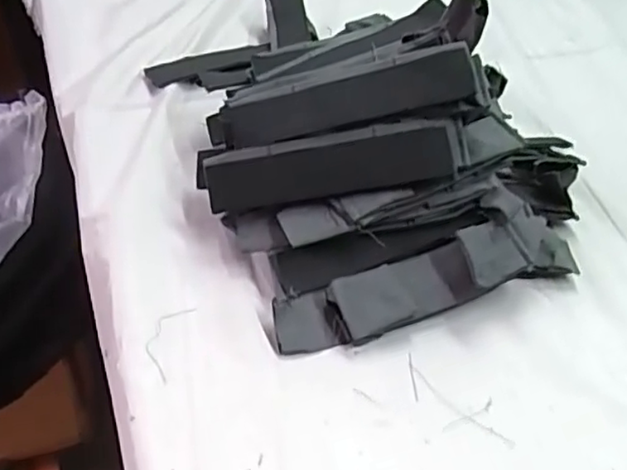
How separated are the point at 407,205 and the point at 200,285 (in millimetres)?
168

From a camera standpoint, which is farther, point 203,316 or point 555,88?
point 555,88

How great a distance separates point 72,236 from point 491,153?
0.585m

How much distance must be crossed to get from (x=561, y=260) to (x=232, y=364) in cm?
27.3

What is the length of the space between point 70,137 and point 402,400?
418mm

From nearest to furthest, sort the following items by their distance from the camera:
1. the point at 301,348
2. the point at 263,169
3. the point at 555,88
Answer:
the point at 301,348
the point at 263,169
the point at 555,88

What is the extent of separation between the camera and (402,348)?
1.510 ft

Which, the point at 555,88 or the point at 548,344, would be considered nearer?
the point at 548,344

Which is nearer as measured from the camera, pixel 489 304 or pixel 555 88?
pixel 489 304

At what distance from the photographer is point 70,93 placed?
0.702 m

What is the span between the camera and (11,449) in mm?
968

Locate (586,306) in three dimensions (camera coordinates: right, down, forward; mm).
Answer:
(214, 56, 512)

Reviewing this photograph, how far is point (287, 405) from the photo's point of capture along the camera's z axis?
1.379 ft

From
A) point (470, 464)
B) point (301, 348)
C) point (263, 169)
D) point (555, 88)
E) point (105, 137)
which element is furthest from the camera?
point (555, 88)

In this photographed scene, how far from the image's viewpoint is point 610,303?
51.7 centimetres

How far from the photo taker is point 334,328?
0.464 m

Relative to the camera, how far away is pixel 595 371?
1.520 feet

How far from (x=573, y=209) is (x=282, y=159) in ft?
0.858

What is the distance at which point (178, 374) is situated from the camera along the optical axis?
43.1cm

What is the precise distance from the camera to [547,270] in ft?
1.698

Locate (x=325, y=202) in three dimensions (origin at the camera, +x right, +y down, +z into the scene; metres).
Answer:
(0.009, -0.025, 0.499)

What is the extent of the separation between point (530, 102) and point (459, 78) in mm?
265

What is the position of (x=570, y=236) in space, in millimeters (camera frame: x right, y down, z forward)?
(223, 1, 566)
